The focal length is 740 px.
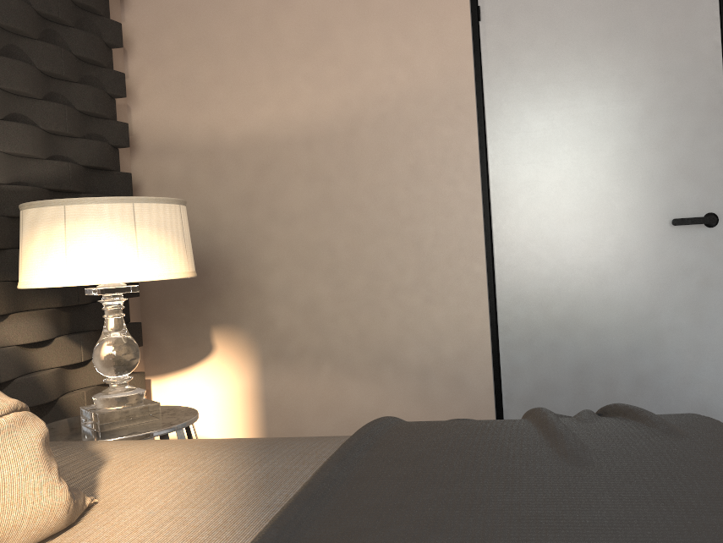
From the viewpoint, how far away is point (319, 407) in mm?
3130

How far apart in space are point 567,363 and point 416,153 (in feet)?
3.42

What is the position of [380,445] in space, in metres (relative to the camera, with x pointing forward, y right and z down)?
(1.08, 0.03, 0.25)

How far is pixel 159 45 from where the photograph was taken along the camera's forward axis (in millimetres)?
3245

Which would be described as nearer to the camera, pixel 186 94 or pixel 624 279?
pixel 624 279

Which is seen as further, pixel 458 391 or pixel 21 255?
pixel 458 391

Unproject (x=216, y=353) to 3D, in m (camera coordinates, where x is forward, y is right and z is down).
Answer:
(3.23, -0.60, 0.34)

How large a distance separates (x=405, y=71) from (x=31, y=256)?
1573mm

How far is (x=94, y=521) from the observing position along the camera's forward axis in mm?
927

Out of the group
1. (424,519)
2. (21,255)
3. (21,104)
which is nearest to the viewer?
(424,519)

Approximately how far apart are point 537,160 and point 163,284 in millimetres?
1649

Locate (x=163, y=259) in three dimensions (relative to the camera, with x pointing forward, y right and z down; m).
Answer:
(2.12, -0.53, -0.03)

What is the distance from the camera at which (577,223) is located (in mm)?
2888

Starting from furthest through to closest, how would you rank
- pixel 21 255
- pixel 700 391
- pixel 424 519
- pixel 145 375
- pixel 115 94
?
pixel 145 375
pixel 115 94
pixel 700 391
pixel 21 255
pixel 424 519

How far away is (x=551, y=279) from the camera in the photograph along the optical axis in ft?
9.59

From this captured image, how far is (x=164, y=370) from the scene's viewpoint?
330 centimetres

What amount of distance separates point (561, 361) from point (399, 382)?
2.18ft

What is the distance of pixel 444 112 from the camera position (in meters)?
2.95

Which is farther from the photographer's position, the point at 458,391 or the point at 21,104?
the point at 458,391

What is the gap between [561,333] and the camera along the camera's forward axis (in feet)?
9.58

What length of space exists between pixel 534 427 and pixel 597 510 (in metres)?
0.40

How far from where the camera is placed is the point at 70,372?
2.75m

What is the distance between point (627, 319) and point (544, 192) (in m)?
0.60
